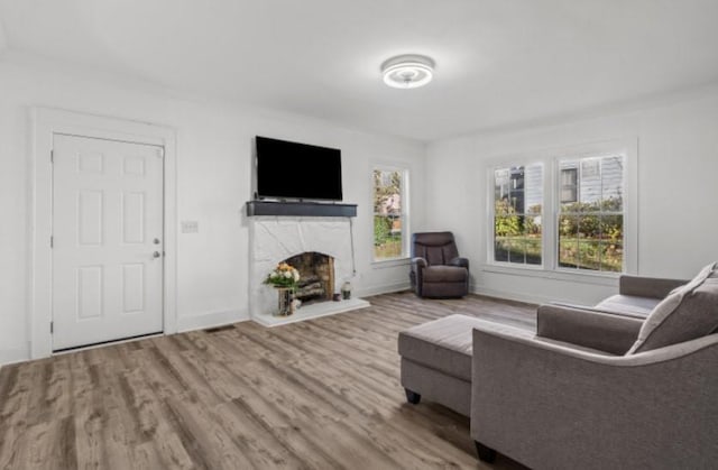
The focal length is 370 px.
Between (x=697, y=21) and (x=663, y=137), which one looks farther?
(x=663, y=137)

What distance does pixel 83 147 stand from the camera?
3.48 meters

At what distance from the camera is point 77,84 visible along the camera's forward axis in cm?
346

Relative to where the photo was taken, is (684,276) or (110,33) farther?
(684,276)

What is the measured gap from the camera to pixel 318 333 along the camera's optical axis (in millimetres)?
3982

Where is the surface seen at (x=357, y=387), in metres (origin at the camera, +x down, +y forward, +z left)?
(1.11, 2.67, 0.01)

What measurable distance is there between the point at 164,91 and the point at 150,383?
2909 mm

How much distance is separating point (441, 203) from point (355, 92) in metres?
3.14

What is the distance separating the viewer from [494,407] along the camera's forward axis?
170 centimetres

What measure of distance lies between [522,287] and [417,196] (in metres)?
2.34

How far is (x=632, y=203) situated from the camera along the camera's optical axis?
15.0 ft

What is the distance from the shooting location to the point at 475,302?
17.9 feet

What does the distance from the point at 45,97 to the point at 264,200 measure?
7.41ft

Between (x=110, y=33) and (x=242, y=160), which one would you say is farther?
(x=242, y=160)

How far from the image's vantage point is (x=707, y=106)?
13.1 feet

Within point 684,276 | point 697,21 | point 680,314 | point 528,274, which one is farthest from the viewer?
point 528,274

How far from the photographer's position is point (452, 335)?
2266 mm

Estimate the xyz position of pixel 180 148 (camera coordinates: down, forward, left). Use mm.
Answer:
(-953, 4059, 1974)

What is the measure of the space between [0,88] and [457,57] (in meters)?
3.93

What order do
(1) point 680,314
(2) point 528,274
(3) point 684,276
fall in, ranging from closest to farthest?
(1) point 680,314
(3) point 684,276
(2) point 528,274

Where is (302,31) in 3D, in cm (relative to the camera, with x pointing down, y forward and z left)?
(-155, 281, 43)

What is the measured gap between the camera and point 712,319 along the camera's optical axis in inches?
51.5

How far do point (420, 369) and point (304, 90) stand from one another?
3.13m
